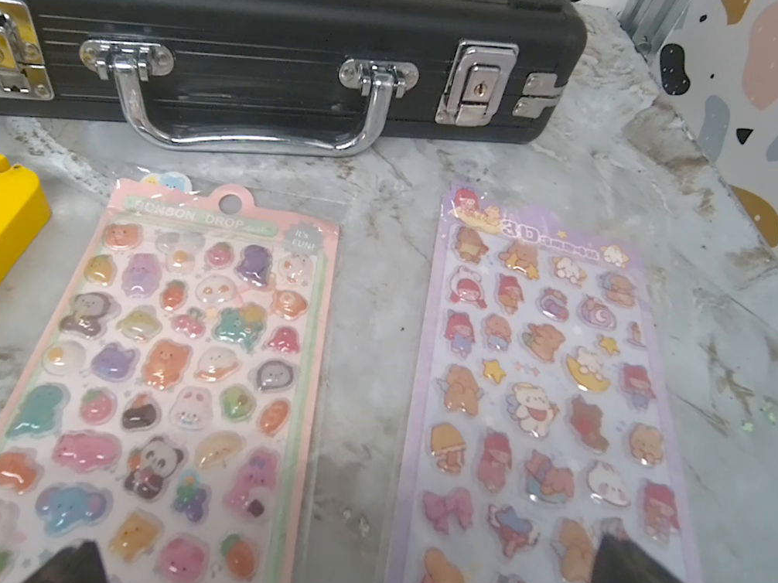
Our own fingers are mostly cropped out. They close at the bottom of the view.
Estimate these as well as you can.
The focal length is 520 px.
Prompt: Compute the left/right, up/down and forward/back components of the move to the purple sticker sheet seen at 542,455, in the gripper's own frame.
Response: 64mm to the right, then 42mm down, then 70mm forward

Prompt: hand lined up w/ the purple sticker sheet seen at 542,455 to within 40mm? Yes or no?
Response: No

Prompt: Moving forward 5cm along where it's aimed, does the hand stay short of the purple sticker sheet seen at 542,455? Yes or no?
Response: Yes

